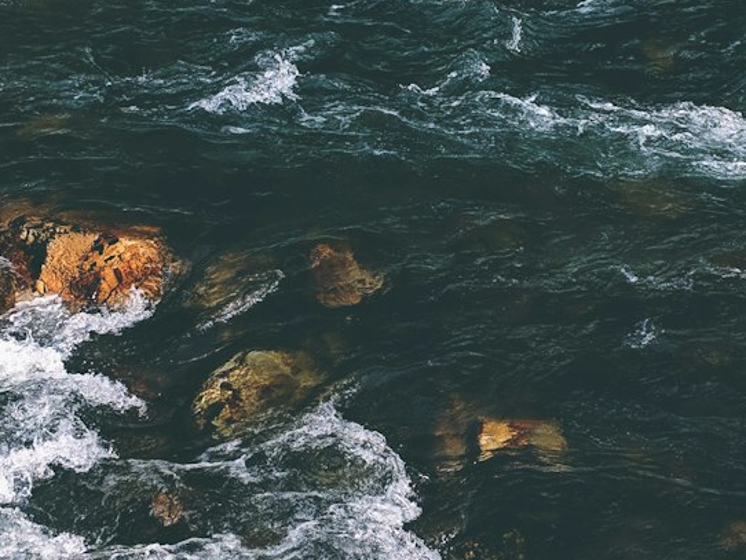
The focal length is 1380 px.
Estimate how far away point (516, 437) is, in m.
5.988
